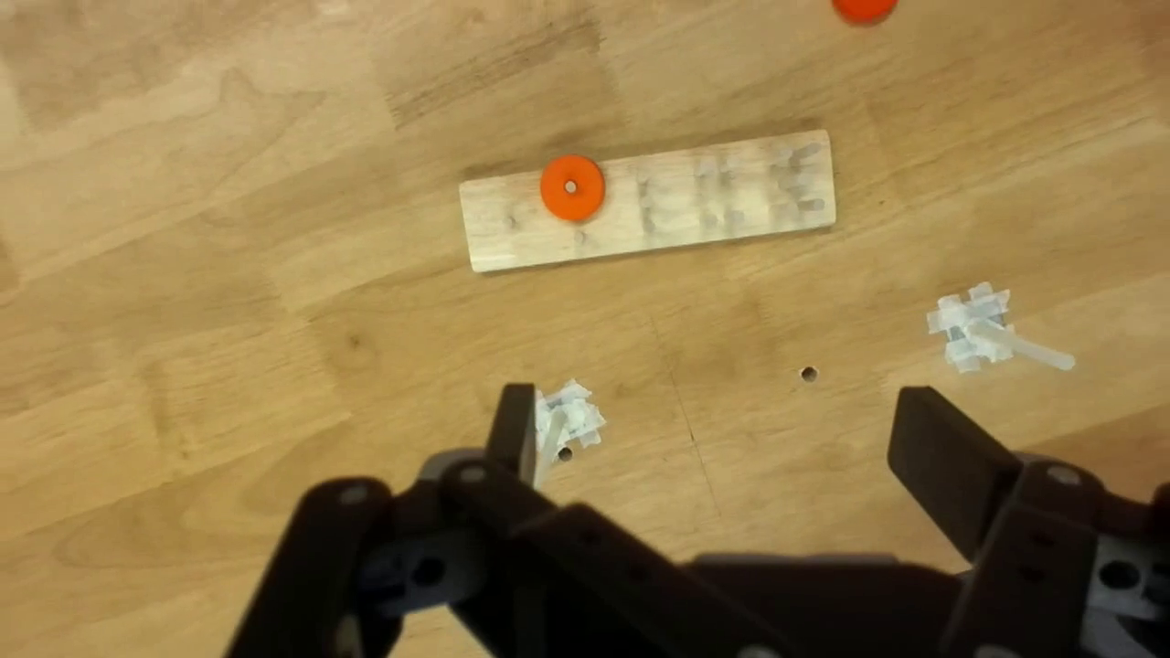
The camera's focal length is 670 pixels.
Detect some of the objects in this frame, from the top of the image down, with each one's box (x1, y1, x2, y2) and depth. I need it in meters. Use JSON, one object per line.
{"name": "wooden block", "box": [460, 130, 835, 272], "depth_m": 0.388}
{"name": "orange ring", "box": [540, 154, 605, 222], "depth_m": 0.389}
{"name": "white plastic peg", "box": [965, 320, 1076, 371], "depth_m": 0.400}
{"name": "white tape", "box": [536, 380, 606, 452], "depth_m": 0.419}

